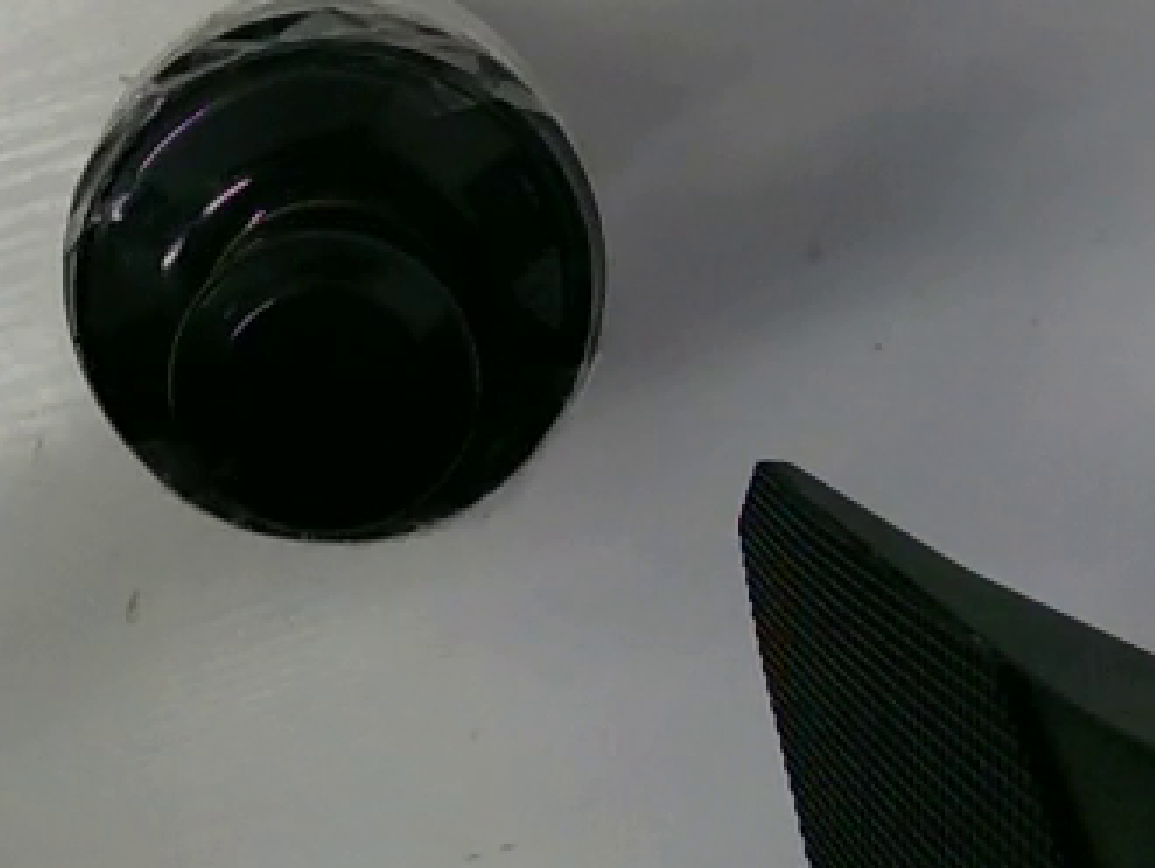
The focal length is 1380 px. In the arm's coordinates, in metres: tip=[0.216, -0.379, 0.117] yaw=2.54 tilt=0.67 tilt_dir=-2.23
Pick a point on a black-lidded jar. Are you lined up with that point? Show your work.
Black-lidded jar: pixel (341, 271)
Spot straight below the gripper: (346, 479)
Error right in the picture ≈ 0.000 m
Error up in the picture ≈ 0.027 m
Picture right, in the arm's axes = (cos(yaw), sin(yaw)) = (cos(2.54), sin(2.54)) = (-0.824, 0.566)
Picture up, in the arm's axes = (-sin(yaw), cos(yaw)) = (-0.566, -0.824)
Move = error right × picture right + error up × picture up = 0.000 × (-0.824, 0.566) + 0.027 × (-0.566, -0.824) = (-0.015, -0.022) m
Target = tip + move = (0.216, -0.379) + (-0.015, -0.022) = (0.201, -0.401) m
Distance to move = √((-0.015)² + (-0.022)²) = 0.027 m
Lined up (within 0.02 m)? 0.027 ≥ 0.02, so no
